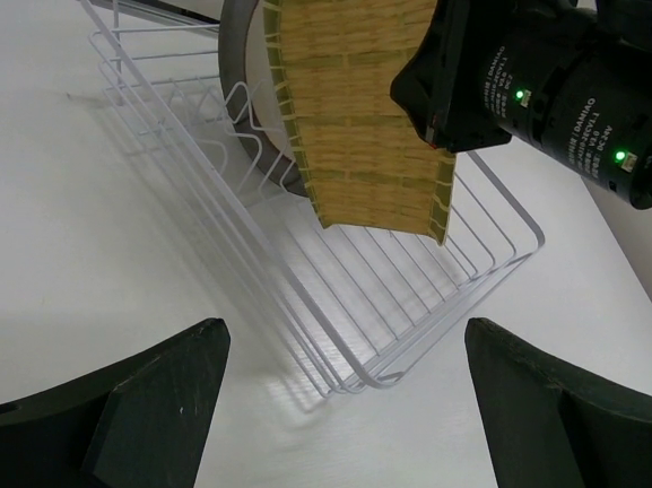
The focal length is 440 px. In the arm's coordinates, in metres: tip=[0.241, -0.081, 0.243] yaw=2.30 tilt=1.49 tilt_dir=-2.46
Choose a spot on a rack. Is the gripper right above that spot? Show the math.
Rack: at (355, 302)
Going straight down, the gripper lands at: (208, 459)
Gap right in the picture ≈ 0.122 m
Gap up in the picture ≈ 0.169 m
Picture right, in the arm's axes = (cos(yaw), sin(yaw)) = (cos(2.30), sin(2.30)) = (-0.666, 0.746)
Picture up, in the arm's axes = (-sin(yaw), cos(yaw)) = (-0.746, -0.666)
Move = gap right × picture right + gap up × picture up = 0.122 × (-0.666, 0.746) + 0.169 × (-0.746, -0.666) = (-0.207, -0.022) m
Target = tip + move = (0.241, -0.081) + (-0.207, -0.022) = (0.034, -0.103) m
Length of the move = √((-0.207)² + (-0.022)²) = 0.208 m
Lined up (within 0.02 m)? 0.208 ≥ 0.02, so no
